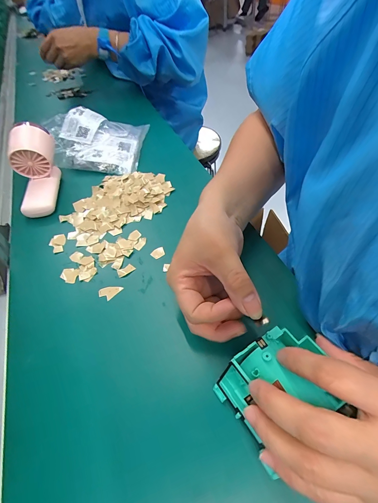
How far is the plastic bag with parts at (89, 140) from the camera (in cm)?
46.8
